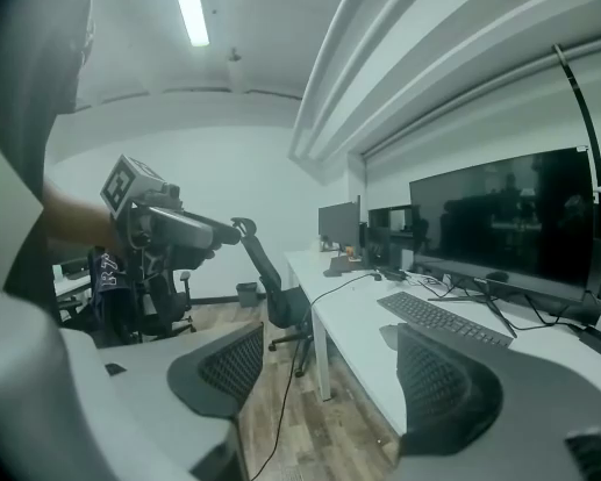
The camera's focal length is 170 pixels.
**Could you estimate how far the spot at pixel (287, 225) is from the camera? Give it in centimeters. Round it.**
Roughly 245 cm.

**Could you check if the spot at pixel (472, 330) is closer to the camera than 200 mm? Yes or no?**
No

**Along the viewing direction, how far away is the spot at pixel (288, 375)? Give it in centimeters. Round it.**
I'd estimate 111 cm.

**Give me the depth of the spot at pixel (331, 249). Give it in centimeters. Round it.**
Roughly 186 cm.

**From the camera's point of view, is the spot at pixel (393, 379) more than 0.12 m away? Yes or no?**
Yes

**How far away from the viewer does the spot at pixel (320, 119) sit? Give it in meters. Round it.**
I'd say 1.43 m.

